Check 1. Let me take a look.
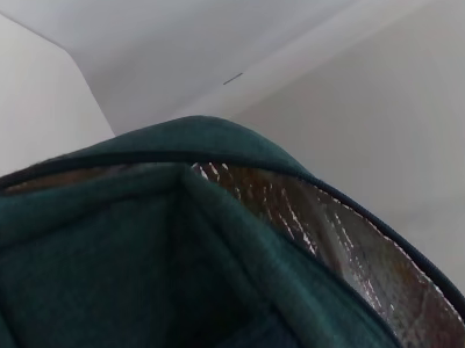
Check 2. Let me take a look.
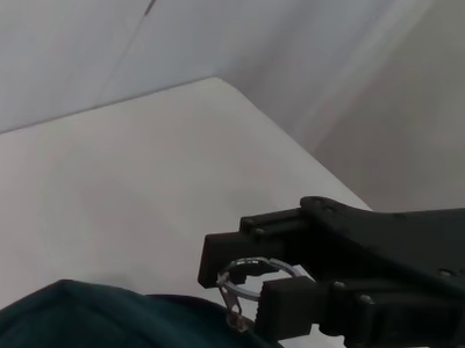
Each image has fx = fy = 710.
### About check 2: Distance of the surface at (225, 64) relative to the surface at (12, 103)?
Best guess: 0.35 metres.

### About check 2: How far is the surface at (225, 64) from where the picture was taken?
The depth is 0.82 metres.

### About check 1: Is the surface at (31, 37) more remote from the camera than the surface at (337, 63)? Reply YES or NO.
NO.

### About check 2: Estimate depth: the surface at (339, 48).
The depth is 1.19 metres.

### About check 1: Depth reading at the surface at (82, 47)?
Roughly 0.85 metres from the viewpoint.

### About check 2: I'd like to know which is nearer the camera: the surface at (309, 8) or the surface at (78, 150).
The surface at (78, 150) is the nearer one.

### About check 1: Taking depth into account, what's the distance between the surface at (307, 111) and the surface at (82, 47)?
Just about 0.90 metres.

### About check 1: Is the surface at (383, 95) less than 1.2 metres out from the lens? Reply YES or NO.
NO.

